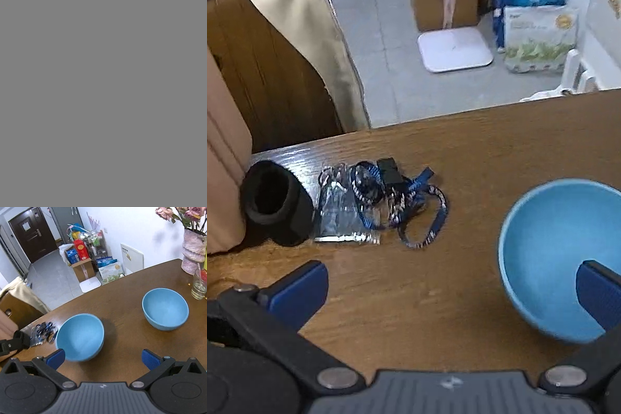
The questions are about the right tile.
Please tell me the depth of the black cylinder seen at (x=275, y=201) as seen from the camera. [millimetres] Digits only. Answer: 388
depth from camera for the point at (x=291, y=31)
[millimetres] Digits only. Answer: 462
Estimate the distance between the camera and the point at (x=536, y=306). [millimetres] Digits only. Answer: 337
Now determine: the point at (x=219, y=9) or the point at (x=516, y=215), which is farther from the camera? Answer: point at (x=219, y=9)
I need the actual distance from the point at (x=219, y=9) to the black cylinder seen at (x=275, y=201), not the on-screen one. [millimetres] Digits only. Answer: 290
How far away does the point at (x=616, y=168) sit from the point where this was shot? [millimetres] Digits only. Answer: 422
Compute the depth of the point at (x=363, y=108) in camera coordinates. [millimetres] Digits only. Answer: 625
